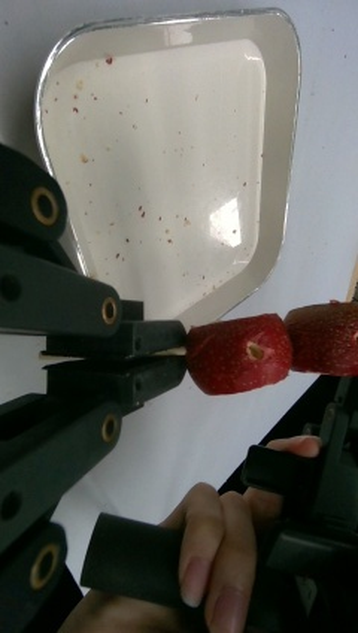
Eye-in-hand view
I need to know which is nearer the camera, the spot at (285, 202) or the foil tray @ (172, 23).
The foil tray @ (172, 23).
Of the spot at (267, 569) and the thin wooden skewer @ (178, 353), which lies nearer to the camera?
The thin wooden skewer @ (178, 353).
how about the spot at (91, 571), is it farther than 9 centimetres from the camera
Yes.
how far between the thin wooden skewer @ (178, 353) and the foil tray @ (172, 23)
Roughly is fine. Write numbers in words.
Twelve centimetres.
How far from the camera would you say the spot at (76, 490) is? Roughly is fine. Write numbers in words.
Twenty-two centimetres.
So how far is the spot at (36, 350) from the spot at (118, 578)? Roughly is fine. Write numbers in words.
Ten centimetres.
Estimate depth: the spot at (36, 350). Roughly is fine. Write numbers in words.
Fifteen centimetres.
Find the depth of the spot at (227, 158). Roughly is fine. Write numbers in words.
Eighteen centimetres.
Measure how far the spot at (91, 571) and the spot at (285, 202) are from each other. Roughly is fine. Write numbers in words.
Twenty-two centimetres.
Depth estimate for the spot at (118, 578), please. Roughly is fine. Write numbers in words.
Eleven centimetres.
